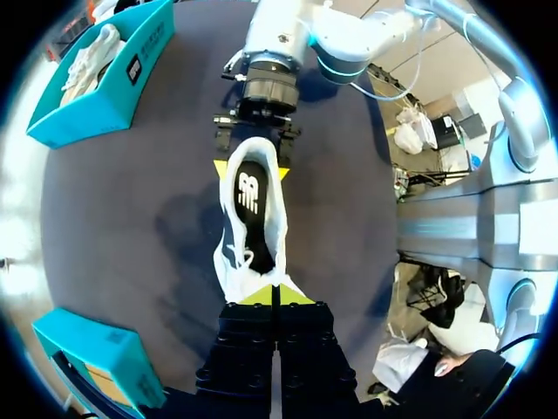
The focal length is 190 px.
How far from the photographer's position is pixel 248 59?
20.1 centimetres

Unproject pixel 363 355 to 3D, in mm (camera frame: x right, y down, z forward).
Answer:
(258, 426, 387)

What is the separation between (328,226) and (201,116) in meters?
0.33

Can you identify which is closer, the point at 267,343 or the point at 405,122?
the point at 267,343

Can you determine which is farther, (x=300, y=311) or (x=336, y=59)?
(x=336, y=59)

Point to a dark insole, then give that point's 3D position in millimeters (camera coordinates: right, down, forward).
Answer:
(252, 205), at (-38, -13, 283)

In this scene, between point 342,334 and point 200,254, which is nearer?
point 200,254

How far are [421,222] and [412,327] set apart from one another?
85.39 inches

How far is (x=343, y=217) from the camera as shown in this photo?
37.4cm

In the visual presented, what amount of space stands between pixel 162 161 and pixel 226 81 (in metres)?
0.22

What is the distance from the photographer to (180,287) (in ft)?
0.90

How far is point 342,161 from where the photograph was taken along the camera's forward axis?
380 millimetres

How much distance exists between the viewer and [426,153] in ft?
5.82

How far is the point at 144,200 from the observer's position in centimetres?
26.3

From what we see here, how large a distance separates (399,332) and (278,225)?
238.0cm

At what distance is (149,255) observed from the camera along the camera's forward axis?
0.857 feet

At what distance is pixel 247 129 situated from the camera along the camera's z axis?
322 millimetres

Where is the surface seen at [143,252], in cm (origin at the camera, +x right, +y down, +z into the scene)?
(-23.6, 6.8, 25.8)
